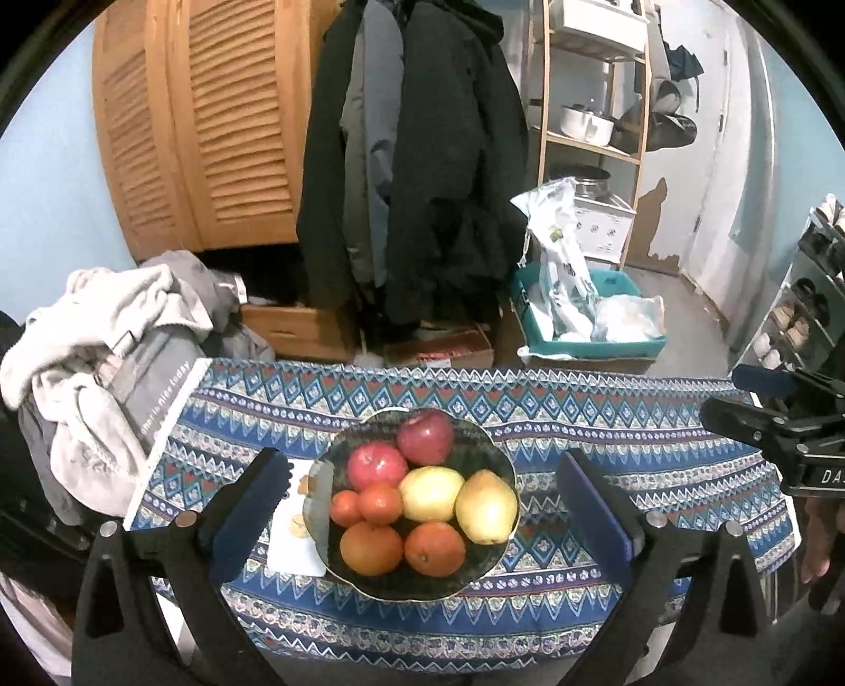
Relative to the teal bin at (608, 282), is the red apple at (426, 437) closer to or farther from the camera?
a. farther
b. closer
b
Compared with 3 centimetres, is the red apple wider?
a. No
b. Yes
b
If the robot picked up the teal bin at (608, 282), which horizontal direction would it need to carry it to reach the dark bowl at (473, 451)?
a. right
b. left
b
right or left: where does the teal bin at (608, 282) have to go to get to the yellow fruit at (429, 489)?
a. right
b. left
b
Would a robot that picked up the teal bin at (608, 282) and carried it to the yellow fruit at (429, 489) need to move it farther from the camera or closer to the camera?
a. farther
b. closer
b
